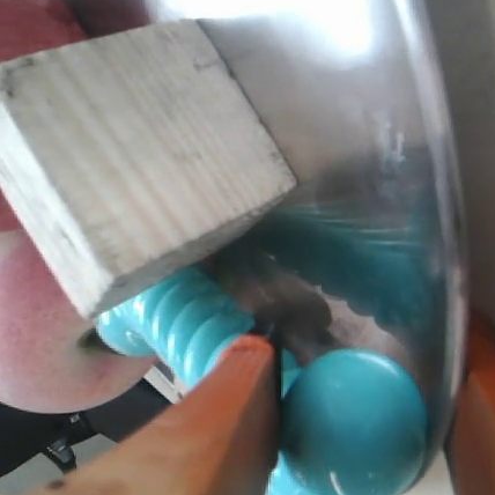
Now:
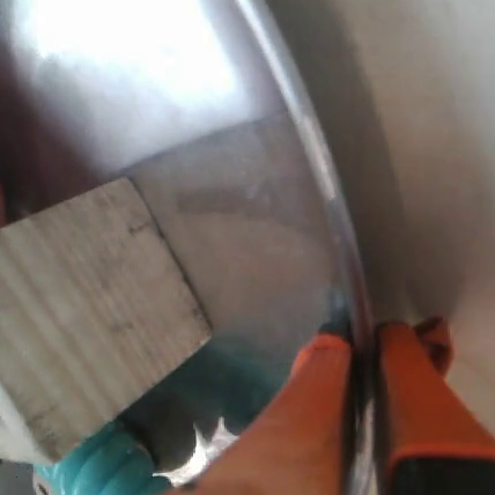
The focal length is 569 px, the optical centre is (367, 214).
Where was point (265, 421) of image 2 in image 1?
on the gripper
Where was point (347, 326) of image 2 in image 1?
on the gripper
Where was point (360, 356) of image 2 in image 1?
on the gripper
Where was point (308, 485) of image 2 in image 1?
on the gripper
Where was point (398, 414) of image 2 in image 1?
on the gripper
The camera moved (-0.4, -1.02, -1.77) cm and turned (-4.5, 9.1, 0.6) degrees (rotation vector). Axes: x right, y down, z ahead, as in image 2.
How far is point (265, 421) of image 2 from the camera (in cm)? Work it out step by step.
Match in image 1: it moves with the camera, so can't triangulate
Depth by eye ≈ 8.0 cm
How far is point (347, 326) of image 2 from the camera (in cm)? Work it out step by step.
Match in image 1: it moves with the camera, so can't triangulate
Depth by eye ≈ 11.3 cm
